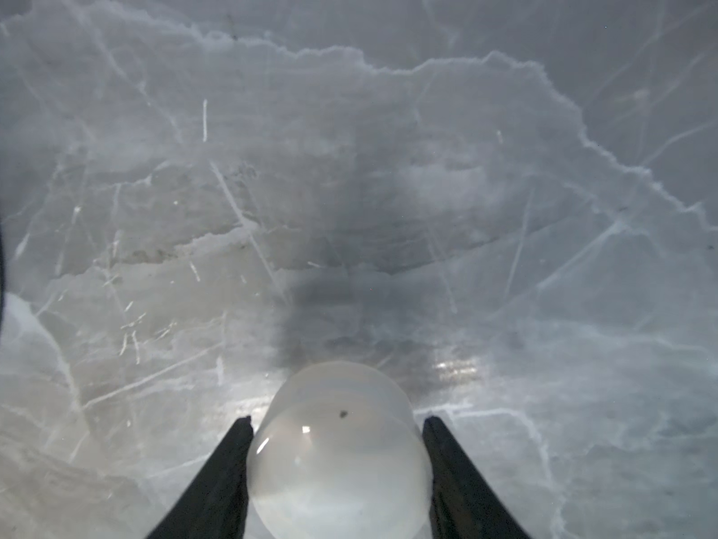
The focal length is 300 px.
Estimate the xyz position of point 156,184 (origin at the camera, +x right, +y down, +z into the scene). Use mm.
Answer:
(-70, -27, 98)

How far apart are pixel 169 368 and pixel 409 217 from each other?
0.106 m

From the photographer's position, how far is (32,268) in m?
0.107

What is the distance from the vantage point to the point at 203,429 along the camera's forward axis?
0.121 m

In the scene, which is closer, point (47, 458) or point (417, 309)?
point (417, 309)

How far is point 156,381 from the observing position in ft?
0.382

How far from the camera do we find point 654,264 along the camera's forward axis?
101 mm

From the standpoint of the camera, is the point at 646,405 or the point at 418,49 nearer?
the point at 418,49

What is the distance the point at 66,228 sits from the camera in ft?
0.338

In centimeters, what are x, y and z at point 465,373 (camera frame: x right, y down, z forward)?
(3.8, 3.4, 11.1)

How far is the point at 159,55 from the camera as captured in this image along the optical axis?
0.089m

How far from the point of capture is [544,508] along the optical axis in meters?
0.124

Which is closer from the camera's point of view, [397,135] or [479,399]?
[397,135]

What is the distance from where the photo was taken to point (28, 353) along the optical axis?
116mm

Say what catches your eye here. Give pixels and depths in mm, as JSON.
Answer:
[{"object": "whitish lid", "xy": [337, 462], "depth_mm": 81}]

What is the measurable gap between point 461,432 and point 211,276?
0.107 m

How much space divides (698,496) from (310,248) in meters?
0.164

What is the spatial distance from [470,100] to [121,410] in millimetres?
169
